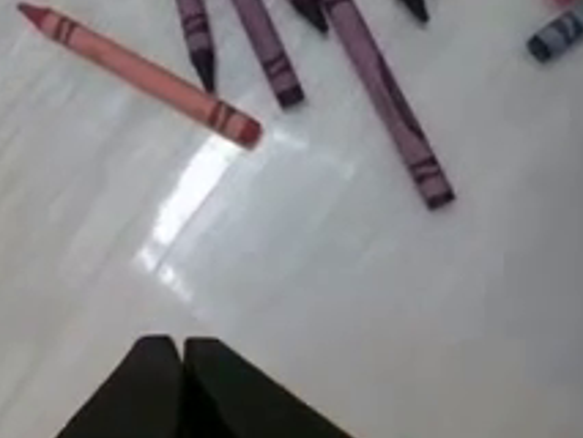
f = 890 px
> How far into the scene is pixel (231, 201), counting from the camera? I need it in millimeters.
approx. 273 millimeters
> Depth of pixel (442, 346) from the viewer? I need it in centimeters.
approx. 26.6 centimeters
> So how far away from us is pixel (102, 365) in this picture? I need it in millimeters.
approx. 268 millimeters
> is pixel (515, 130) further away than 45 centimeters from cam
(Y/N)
N
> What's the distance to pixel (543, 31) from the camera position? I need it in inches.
approx. 10.7 inches
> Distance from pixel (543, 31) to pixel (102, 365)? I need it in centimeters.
approx. 16.0 centimeters
